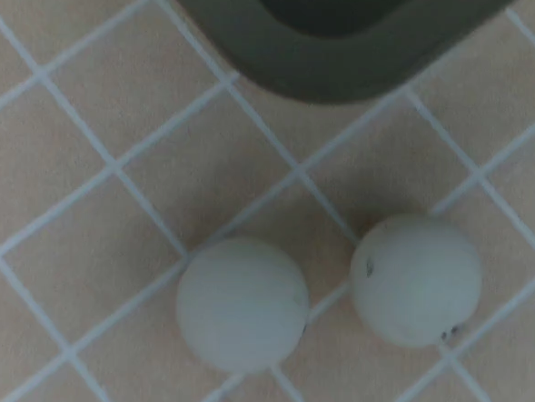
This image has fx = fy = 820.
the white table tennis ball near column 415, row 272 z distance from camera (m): 0.236
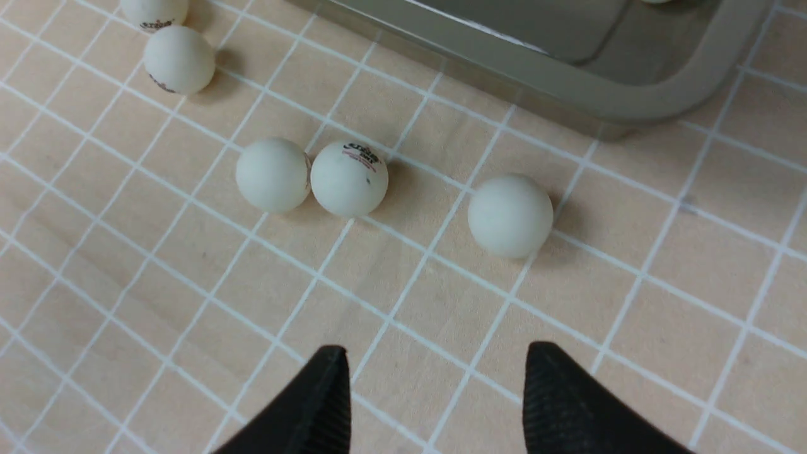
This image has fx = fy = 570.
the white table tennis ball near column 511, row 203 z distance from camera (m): 0.258
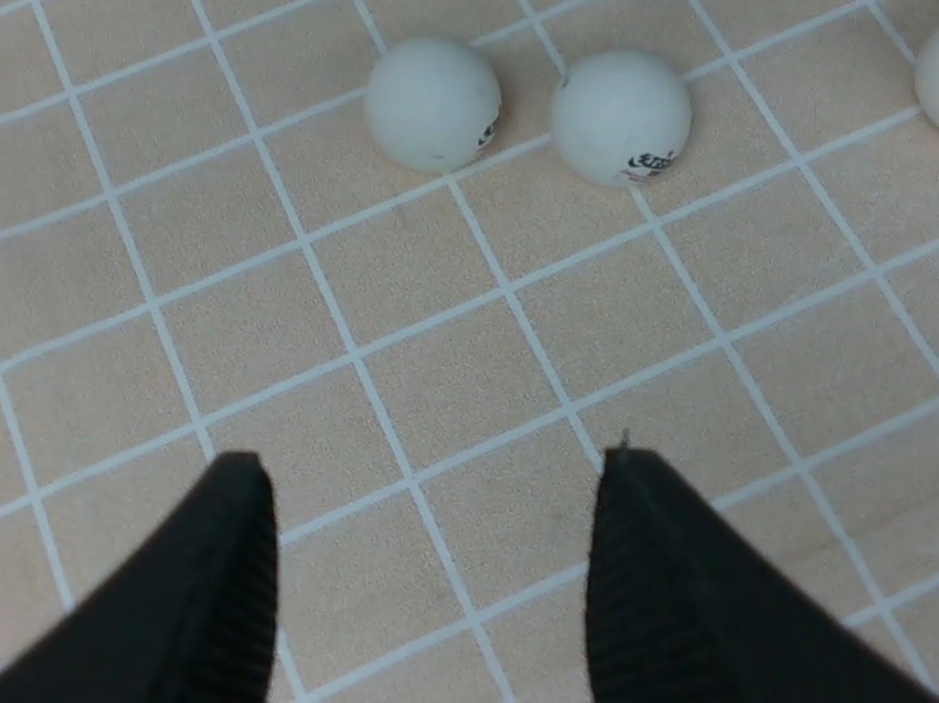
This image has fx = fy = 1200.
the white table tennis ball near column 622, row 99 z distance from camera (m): 0.330
